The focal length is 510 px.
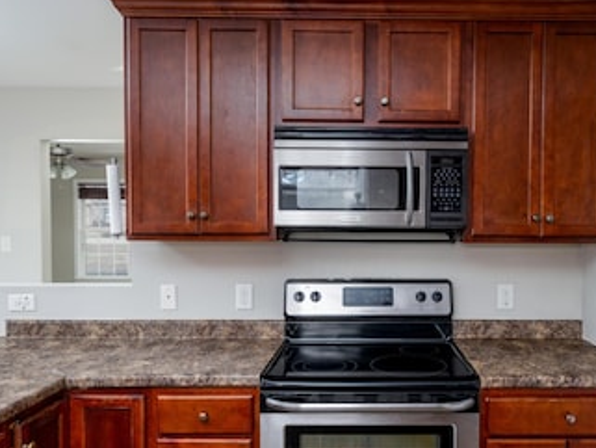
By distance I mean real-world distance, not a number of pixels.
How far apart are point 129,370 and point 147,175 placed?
76 centimetres

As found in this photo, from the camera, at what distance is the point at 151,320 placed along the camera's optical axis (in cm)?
252

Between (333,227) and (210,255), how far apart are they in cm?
71

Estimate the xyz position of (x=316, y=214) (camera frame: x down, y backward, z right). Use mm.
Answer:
(-35, -2053, 88)

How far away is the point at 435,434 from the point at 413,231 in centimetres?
81

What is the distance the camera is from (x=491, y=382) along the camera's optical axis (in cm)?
172

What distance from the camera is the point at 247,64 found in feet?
7.03

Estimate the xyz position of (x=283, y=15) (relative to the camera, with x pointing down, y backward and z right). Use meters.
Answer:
(-0.83, -2.11, -0.04)

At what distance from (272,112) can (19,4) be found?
5.06 feet

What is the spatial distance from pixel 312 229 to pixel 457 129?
0.72 m

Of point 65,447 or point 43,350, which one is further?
point 43,350

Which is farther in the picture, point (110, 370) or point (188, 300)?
point (188, 300)

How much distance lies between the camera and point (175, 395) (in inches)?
74.3

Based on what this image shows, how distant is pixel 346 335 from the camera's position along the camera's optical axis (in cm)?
233

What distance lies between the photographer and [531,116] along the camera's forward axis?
6.54ft

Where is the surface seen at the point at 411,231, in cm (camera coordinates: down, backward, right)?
(3, -212, 49)

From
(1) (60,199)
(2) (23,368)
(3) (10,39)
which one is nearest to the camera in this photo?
(2) (23,368)

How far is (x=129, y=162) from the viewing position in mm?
2208

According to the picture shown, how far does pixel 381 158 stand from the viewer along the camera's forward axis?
202 centimetres

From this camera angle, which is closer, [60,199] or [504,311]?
[504,311]

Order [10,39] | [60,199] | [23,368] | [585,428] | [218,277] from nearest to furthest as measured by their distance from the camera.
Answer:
1. [585,428]
2. [23,368]
3. [218,277]
4. [10,39]
5. [60,199]

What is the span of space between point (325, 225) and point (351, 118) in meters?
0.45

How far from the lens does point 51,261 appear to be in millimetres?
5035
